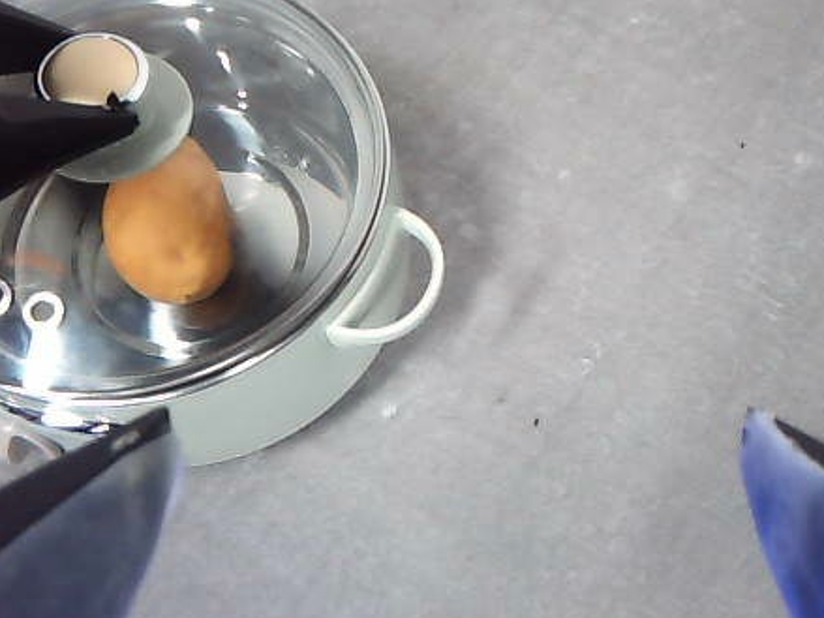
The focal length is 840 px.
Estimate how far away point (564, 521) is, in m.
0.471
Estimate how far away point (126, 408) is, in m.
0.358
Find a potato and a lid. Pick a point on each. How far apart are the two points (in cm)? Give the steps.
Potato: pixel (166, 220), depth ≈ 42.3 cm
Lid: pixel (27, 310), depth ≈ 41.8 cm
Difference across the image ≈ 8.0 cm
Depth difference = 42.3 − 41.8 = 0.5 cm
Straight-line distance = √(difference across the image² + depth difference²) = √(8.0² + 0.5²) = 8.0 cm
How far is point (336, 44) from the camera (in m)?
0.427
